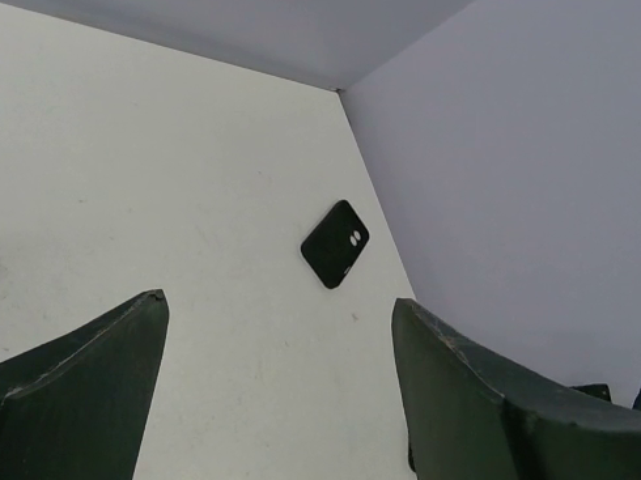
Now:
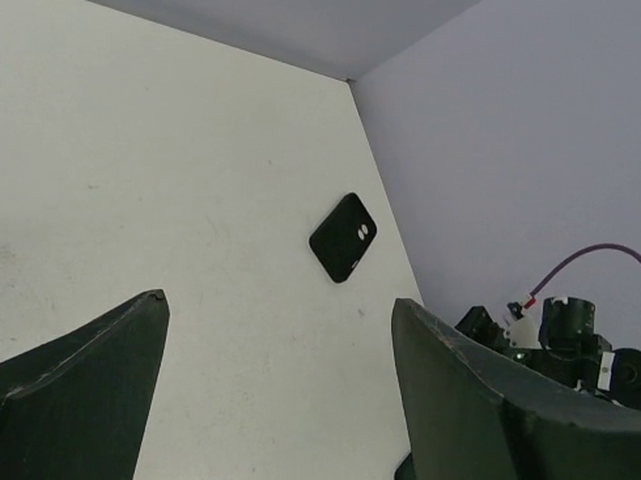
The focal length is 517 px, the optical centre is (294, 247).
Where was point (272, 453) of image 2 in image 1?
[267, 457]
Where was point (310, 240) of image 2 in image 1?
[302, 247]
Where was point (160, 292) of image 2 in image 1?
on the gripper
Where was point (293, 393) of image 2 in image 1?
[287, 397]
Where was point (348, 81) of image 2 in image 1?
[338, 91]
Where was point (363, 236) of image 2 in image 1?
[355, 242]
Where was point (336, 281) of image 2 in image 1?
[329, 287]
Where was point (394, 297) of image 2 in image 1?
[392, 299]
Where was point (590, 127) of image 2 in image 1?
[575, 127]
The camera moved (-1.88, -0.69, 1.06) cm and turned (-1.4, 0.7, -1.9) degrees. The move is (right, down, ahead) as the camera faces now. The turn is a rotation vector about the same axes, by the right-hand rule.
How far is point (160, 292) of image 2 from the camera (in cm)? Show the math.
Match in image 1: it moves with the camera, so can't triangulate
Depth by eye ≈ 14.9 cm
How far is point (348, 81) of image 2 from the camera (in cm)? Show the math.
Match in image 1: (338, 91)
Lens distortion: small
Corrected for the turn = (338, 91) rotated by (1.4, -0.7, 1.9) degrees = (337, 79)
Disparity in x = 337 - 348 = -11 px
Pixels from centre = 337 - 294 = 43 px
Depth = (focal length × move right - pixels from centre × move ahead) / disparity = (517 × (-1.88) - 43 × 1.06) / (-11) = (-971.96 - 45.58) / (-11) = -1017.54 / (-11) = 92.5 cm
